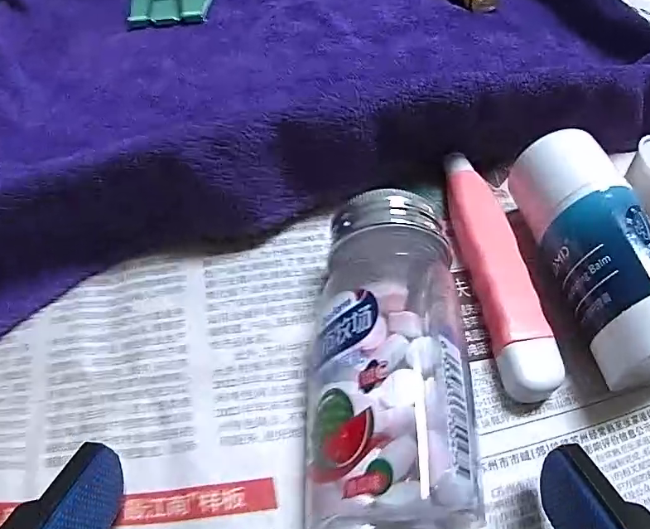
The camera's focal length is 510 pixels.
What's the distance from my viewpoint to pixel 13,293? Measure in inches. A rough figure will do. roughly 5 in
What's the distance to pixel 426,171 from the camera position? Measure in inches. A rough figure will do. roughly 7 in
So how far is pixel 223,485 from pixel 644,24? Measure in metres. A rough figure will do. roughly 0.28 m
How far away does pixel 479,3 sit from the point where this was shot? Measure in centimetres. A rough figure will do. roughly 25 cm
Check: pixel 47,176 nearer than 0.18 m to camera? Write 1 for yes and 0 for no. 1
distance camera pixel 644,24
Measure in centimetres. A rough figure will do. roughly 21 cm
